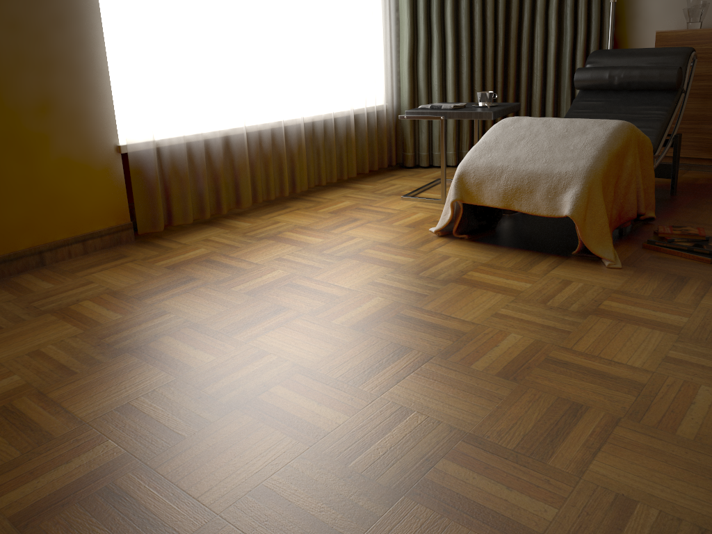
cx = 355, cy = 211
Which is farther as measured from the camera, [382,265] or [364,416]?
[382,265]

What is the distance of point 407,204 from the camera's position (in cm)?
351

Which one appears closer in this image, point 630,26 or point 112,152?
point 112,152

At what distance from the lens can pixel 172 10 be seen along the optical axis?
9.73ft

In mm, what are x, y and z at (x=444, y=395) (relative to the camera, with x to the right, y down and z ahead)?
(226, 470, 1567)

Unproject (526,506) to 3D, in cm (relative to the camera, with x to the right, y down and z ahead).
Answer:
(33, 57, 118)

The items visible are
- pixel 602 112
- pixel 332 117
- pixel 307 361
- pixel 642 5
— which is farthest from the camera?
pixel 642 5

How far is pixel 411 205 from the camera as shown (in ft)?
11.4

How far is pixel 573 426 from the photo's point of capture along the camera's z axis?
55.9 inches

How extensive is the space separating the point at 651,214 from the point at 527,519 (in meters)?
2.15

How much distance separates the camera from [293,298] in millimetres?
2232

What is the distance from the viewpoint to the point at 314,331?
1965 millimetres

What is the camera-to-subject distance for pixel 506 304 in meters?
2.10

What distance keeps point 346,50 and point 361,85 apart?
269mm

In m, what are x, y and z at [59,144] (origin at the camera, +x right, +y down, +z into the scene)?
(-1.31, -0.30, 2.70)

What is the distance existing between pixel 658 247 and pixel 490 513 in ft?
5.74

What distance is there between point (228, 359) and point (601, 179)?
1.59 m

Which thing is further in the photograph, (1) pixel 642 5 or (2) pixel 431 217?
(1) pixel 642 5

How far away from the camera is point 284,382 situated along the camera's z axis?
65.6 inches

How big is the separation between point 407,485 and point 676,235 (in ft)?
5.95

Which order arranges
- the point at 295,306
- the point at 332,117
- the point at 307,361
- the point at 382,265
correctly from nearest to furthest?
the point at 307,361
the point at 295,306
the point at 382,265
the point at 332,117

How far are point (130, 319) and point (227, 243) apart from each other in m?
0.86

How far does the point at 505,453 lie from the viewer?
134 cm
